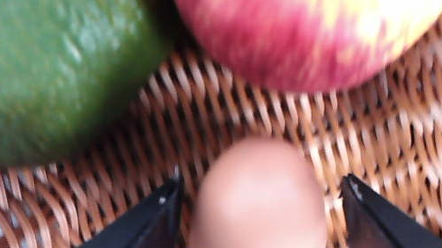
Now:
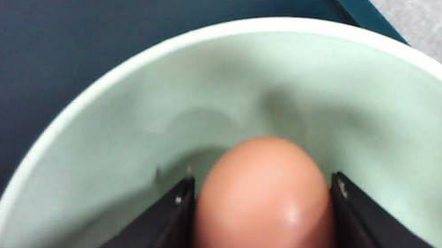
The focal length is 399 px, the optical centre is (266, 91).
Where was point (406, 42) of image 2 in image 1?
out of view
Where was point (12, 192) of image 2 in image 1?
out of view
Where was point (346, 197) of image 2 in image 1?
on the gripper
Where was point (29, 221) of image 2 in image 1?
out of view
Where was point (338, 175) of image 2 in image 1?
on the gripper
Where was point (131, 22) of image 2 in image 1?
out of view
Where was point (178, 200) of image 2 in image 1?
on the gripper
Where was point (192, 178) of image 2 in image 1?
on the gripper
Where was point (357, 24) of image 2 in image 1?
out of view
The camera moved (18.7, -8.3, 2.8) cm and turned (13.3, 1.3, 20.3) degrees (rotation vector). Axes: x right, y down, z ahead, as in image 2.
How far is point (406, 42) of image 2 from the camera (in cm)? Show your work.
In image 1: out of view, so can't triangulate
Depth by eye ~ 15.4 cm
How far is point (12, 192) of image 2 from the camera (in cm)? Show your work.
In image 1: out of view, so can't triangulate
Depth by eye ~ 8.9 cm
